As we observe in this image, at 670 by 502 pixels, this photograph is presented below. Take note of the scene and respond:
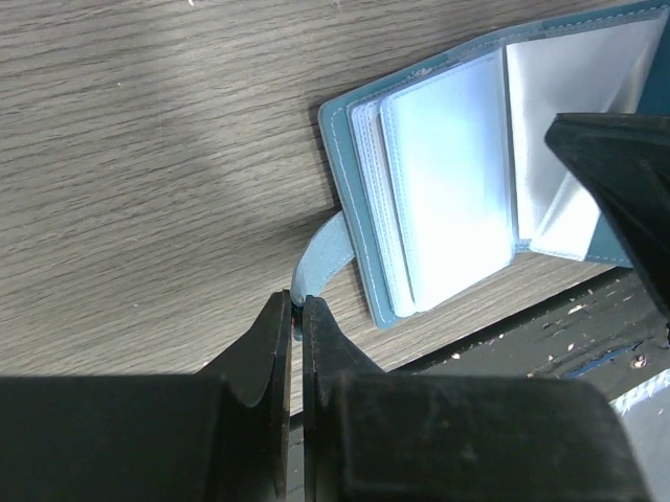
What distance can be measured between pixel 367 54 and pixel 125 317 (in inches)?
5.10

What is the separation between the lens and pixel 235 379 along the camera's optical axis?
0.266ft

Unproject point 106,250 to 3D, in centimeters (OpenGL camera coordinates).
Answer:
(-7.7, 0.0, -14.7)

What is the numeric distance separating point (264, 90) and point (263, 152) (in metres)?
0.02

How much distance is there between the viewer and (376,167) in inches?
6.77

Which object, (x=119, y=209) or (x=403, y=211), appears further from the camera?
(x=403, y=211)

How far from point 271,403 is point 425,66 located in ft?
0.46

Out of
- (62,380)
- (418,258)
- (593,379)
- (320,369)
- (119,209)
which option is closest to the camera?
(62,380)

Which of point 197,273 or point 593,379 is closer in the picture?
point 197,273

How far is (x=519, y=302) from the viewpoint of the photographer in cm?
25.7

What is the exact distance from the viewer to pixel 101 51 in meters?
0.13

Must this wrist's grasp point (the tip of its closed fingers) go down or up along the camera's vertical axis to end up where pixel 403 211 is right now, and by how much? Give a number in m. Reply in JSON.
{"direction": "up", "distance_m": 0.034}

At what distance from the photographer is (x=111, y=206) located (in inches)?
5.62

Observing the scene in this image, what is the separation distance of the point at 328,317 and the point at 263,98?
7.9 centimetres

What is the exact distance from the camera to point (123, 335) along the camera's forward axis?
0.525 ft

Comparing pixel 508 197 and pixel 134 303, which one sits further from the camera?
pixel 508 197

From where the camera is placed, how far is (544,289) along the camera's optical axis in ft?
0.86

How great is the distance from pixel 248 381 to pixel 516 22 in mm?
182

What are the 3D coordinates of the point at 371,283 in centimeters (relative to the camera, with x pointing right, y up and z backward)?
(1.5, -1.4, -19.5)

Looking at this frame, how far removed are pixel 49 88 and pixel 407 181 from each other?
0.407ft

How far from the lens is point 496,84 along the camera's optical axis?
17.7 centimetres

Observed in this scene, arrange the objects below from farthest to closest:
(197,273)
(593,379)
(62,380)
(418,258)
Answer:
(593,379), (418,258), (197,273), (62,380)

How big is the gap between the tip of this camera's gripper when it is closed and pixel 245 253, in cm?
3.5

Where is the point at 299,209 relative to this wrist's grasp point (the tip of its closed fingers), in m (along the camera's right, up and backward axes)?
(0.000, 0.035, -0.026)

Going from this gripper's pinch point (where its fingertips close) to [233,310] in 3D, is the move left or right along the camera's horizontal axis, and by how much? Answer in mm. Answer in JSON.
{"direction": "left", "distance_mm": 26}

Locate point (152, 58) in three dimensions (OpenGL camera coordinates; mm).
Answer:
(-56, 59, -133)

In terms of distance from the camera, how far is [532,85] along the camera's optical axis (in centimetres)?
17.7
